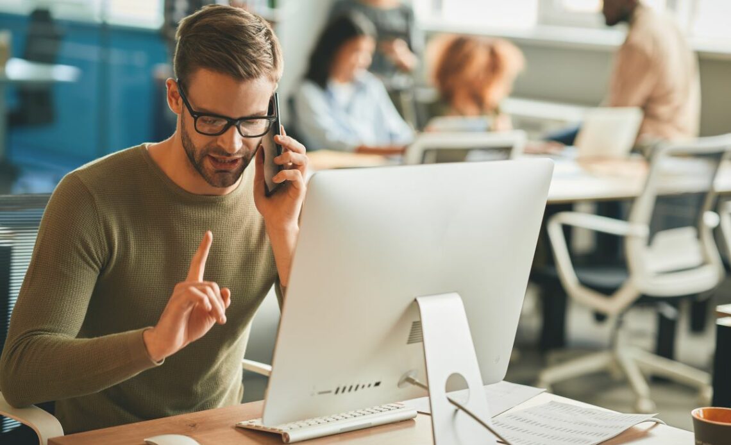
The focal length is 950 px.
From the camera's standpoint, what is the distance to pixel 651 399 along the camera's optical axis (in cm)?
341

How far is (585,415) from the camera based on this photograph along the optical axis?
4.75ft

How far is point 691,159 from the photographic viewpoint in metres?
3.14

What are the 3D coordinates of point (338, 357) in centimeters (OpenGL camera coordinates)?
(-3, -17, -116)

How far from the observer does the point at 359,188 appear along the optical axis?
112 centimetres

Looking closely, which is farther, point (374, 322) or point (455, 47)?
point (455, 47)

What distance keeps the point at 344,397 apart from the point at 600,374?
108 inches

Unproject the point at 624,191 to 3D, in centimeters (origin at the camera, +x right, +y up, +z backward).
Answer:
(93, 11, -341)

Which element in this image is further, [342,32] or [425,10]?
[425,10]

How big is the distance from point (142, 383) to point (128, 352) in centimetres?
31

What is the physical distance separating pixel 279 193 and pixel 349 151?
2.61m

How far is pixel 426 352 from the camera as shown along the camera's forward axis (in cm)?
120

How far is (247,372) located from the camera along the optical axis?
197cm

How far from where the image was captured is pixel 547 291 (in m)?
3.80

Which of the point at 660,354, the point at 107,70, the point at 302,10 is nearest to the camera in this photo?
the point at 660,354

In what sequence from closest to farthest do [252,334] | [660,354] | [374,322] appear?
[374,322] < [252,334] < [660,354]

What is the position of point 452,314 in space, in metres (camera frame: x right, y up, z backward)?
(0.11, -0.12, -1.23)

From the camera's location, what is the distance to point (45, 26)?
17.1ft

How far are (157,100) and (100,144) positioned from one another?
428mm

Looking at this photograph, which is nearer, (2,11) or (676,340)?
(676,340)

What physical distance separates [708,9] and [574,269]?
244 cm

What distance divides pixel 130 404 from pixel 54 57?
13.8ft

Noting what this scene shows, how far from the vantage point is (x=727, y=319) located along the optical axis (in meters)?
1.90
